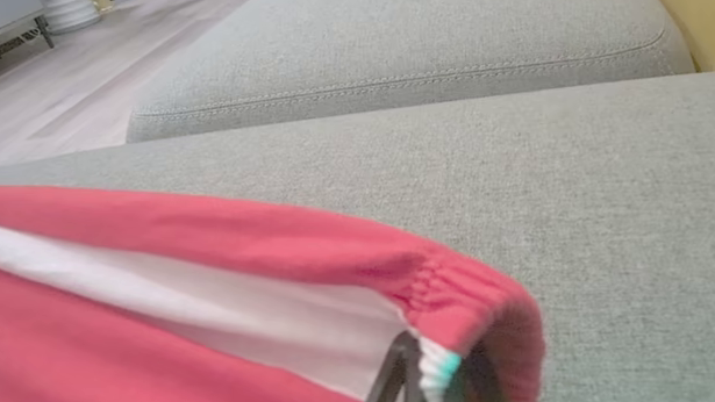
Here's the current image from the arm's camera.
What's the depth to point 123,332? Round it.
Approximately 16 centimeters.
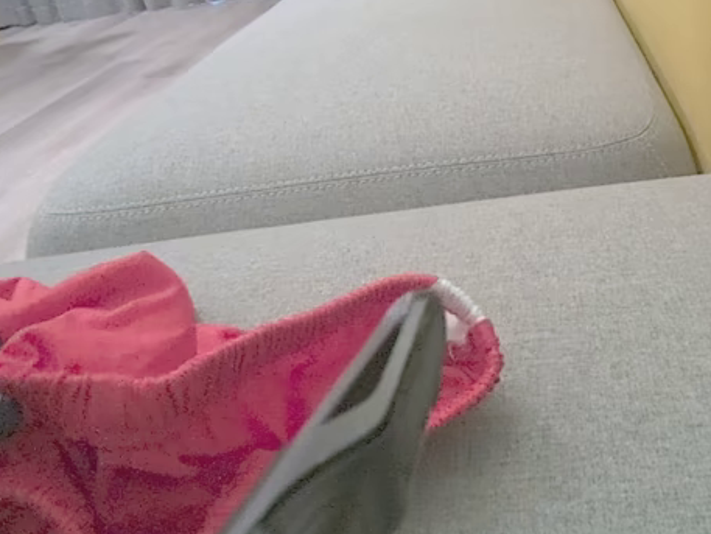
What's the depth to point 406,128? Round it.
Approximately 64 centimeters.
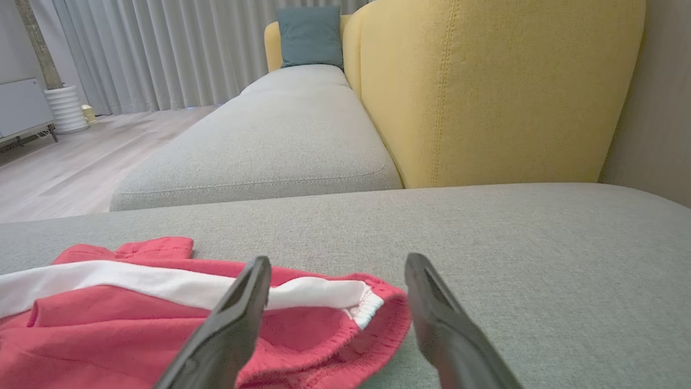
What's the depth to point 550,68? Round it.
Approximately 48 centimeters.
